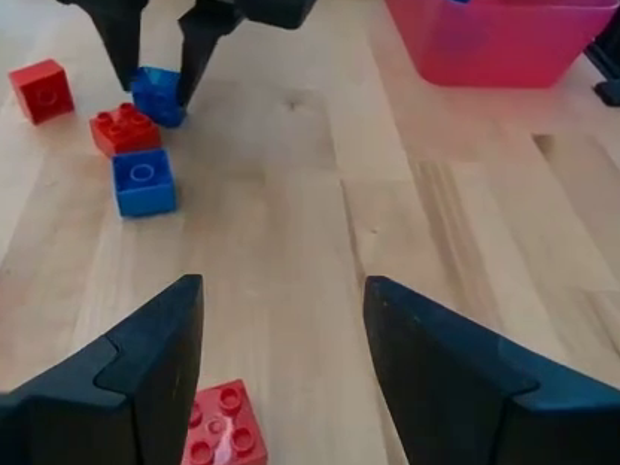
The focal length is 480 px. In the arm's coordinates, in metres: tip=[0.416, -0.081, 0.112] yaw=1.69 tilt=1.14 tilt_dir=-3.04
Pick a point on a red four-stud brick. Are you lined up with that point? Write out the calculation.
Red four-stud brick: at (222, 432)
Going straight down, the gripper lands at: (257, 455)
Error right in the picture ≈ -0.013 m
Error up in the picture ≈ 0.008 m
Picture right, in the arm's axes = (cos(yaw), sin(yaw)) = (cos(1.69), sin(1.69)) = (-0.119, 0.993)
Picture up, in the arm's axes = (-sin(yaw), cos(yaw)) = (-0.993, -0.119)
Move = error right × picture right + error up × picture up = -0.013 × (-0.119, 0.993) + 0.008 × (-0.993, -0.119) = (-0.006, -0.014) m
Target = tip + move = (0.416, -0.081) + (-0.006, -0.014) = (0.410, -0.095) m
Length of the move = √((-0.006)² + (-0.014)²) = 0.015 m
Lined up (within 0.02 m)? 0.015 < 0.02, so yes
